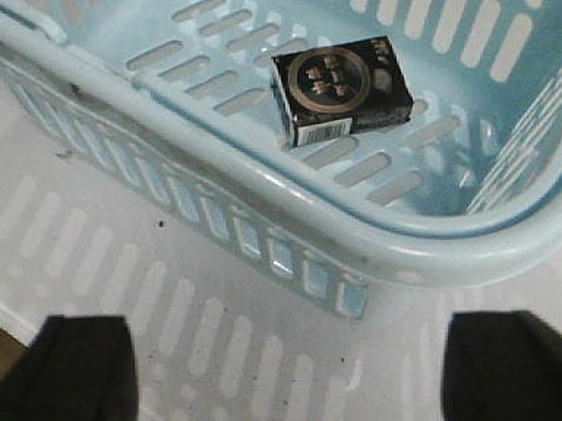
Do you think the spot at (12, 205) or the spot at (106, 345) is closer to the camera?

spot at (106, 345)

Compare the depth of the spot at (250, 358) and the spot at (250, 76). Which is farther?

spot at (250, 76)

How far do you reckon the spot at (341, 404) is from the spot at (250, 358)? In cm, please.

5

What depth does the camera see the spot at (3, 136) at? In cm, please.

43

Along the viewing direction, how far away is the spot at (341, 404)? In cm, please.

37

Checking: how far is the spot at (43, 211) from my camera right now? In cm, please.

41

